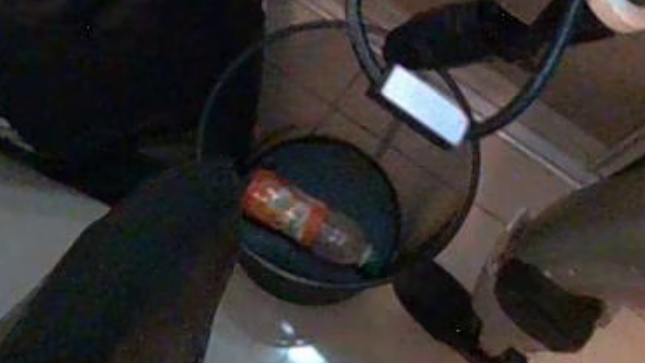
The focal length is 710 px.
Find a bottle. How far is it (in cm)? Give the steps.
Pixel: (274, 203)
Edge pixels: (297, 242), (320, 203)
Size in pixels = √((320 - 297)² + (242 - 203)²) = 45 px
True size ≈ 4.7 cm
Depth = focal length × true size / size in pixels = 710 × 4.7 / 45 = 74.2 cm
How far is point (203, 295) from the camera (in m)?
0.086
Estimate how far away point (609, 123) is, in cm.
85.6
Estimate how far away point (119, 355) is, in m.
0.064
